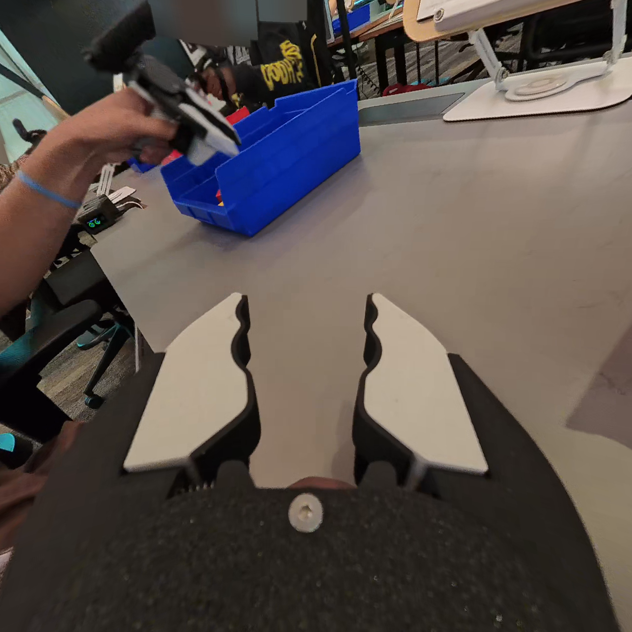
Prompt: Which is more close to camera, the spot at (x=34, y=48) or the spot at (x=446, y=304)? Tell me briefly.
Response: Should be the spot at (x=446, y=304).

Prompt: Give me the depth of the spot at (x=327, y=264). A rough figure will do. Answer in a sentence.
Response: I'd say 31 cm.

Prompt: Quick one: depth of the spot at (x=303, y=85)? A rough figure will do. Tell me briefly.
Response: Estimated at 116 cm.

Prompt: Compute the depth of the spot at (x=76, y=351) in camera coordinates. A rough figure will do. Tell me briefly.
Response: Around 173 cm.

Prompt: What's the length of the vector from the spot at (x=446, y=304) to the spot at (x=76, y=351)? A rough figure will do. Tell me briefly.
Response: roughly 221 cm

